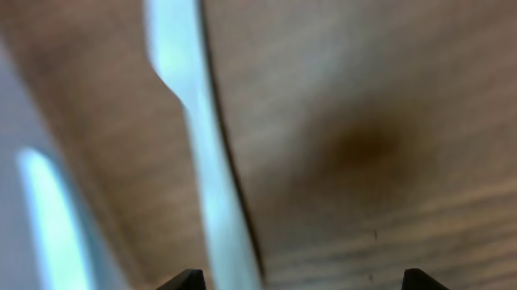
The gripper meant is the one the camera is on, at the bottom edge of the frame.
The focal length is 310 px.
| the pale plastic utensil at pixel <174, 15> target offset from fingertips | 52mm to the left, 77mm up, 70mm forward |
